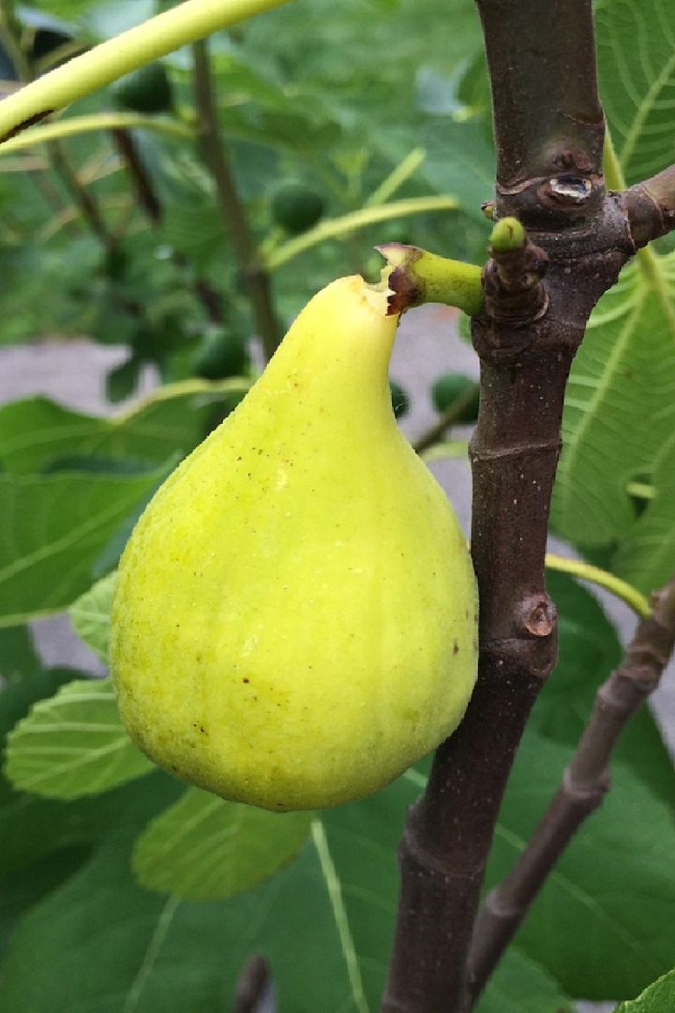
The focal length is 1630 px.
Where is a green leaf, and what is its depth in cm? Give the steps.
Position in the image: (215, 847)
Edges: (134, 859), (307, 833)
Span in the image = sqrt((307 - 134)**2 + (859 - 833)**2) = 175 px
True span ~ 3.6 cm
Depth = focal length * true span / span in the image = 1630 * 3.6 / 175 = 33.5 cm
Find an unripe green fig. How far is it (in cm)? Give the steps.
Position in the image: (297, 583)
Edges: (265, 807), (354, 276)
Span in the image = sqrt((354 - 265)**2 + (807 - 276)**2) = 538 px
True span ~ 7.8 cm
Depth = focal length * true span / span in the image = 1630 * 7.8 / 538 = 23.6 cm
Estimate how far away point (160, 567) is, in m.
0.241
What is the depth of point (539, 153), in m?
0.224
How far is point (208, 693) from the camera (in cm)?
23.7
